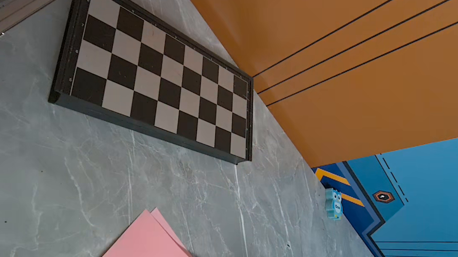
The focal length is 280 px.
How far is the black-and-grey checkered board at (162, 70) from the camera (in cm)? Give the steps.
Real span: about 31.1 cm
Edge pixels: (64, 37), (251, 100)
Span in pixels = sqrt((251 - 64)^2 + (100 - 37)^2) = 197 px
Distance from the camera = focal length * real span / span in pixels = 280 * 31.1 / 197 = 44.2 cm
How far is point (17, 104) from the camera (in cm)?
31.4
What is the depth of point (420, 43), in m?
0.434
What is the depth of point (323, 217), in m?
0.698
